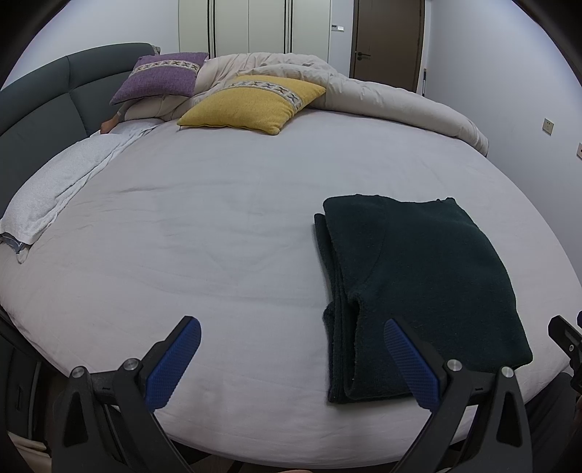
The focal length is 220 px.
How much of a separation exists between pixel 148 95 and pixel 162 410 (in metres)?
1.113

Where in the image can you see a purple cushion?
[159, 78]

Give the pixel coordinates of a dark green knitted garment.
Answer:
(422, 287)

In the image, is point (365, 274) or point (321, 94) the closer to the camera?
point (365, 274)

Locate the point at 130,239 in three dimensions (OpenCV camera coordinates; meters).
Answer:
(-0.248, -0.015, 0.278)

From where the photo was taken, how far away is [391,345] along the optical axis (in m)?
0.099

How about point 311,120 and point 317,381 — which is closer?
point 317,381

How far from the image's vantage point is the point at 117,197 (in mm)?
370

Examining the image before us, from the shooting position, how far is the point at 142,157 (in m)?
0.521

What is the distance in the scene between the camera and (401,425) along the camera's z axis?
128mm

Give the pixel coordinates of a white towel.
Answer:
(54, 186)

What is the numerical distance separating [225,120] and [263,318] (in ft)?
2.148

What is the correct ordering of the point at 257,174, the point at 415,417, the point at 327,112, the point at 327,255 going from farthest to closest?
the point at 327,112
the point at 257,174
the point at 327,255
the point at 415,417

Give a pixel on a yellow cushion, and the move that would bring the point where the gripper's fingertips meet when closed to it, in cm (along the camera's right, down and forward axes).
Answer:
(254, 104), offset (-11.4, -48.4, 44.5)

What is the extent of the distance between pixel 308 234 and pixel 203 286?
0.474ft

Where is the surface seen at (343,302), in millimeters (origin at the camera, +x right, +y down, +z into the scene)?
(47, 47, 192)

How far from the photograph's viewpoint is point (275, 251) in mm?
265

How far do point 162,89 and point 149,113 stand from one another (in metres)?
0.148

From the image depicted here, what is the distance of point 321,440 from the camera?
12.7 cm

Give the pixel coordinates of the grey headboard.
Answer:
(32,109)

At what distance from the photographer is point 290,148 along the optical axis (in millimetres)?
487

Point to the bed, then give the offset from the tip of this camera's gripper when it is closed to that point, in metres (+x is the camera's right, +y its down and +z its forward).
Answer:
(218, 237), offset (-0.096, -0.052, 0.152)

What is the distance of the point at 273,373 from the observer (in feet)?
0.557
